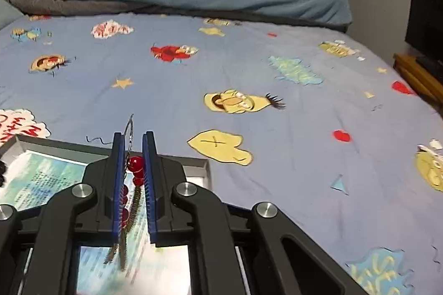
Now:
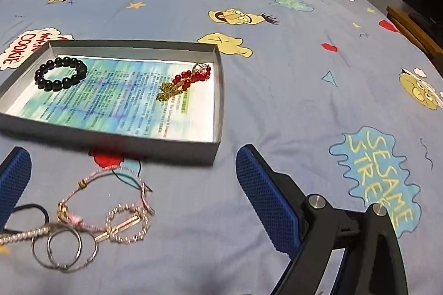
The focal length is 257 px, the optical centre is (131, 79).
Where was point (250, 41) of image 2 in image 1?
[250, 138]
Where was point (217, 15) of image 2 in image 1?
[215, 100]
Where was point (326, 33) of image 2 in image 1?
[336, 112]
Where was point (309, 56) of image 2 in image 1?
[318, 153]
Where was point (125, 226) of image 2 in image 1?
out of view
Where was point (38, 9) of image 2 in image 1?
[17, 79]
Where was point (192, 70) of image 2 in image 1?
hidden
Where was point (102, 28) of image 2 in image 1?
[80, 115]
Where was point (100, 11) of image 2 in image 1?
[81, 90]
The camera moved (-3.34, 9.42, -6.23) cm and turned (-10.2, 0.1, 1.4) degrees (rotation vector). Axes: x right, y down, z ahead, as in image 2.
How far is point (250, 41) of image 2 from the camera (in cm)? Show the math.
Same point in image 1: (250, 138)
Lens distortion: too large to triangulate
Depth ~ 43.9 cm
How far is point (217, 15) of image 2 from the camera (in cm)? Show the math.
Same point in image 1: (215, 100)
Lens distortion: too large to triangulate
Depth ~ 54.4 cm
